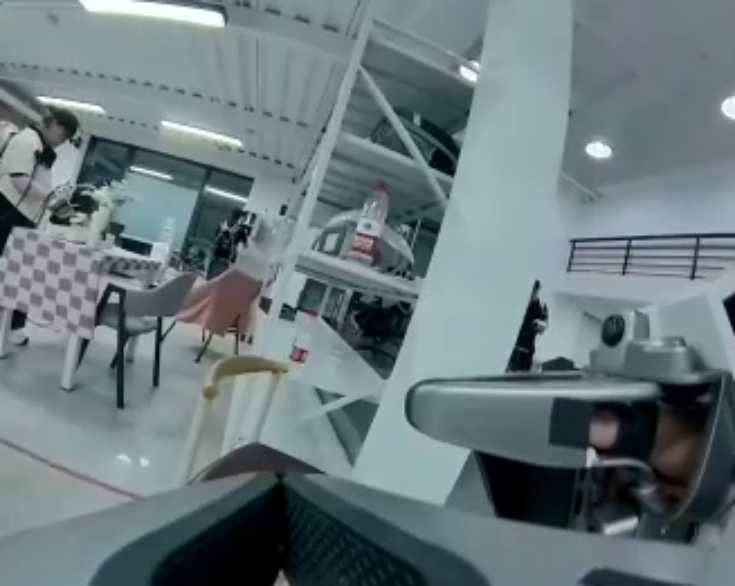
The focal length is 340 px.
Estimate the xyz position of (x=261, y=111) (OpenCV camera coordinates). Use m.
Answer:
(-1.217, -2.322, 3.887)

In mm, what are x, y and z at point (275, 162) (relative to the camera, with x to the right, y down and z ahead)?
(-1243, -1889, 4608)

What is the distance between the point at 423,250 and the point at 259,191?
3269 millimetres

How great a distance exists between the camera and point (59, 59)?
8.639 feet

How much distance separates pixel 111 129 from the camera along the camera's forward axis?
379.7 centimetres

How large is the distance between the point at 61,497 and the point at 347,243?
1403 mm

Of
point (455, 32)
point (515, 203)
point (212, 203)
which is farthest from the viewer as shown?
point (212, 203)

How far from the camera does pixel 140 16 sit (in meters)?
2.159

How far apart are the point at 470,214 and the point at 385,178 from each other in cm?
50.9

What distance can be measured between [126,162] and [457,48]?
446.4 centimetres

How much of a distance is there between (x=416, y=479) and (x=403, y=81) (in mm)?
1531

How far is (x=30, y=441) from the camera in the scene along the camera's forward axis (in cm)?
81.3

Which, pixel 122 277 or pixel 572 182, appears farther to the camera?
pixel 572 182

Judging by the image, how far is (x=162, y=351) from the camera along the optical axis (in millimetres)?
2397

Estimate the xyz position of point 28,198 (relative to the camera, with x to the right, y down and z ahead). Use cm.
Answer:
(-174.0, -55.0, 120.5)

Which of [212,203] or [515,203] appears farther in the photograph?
[212,203]

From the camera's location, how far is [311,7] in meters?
2.123

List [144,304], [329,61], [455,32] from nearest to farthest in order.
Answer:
[144,304] < [455,32] < [329,61]

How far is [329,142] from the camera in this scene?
3.538 ft

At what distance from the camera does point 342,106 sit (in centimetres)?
107.7

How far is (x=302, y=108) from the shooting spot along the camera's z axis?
371.5 cm

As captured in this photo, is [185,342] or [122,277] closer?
[122,277]

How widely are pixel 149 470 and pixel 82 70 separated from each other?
4921 mm
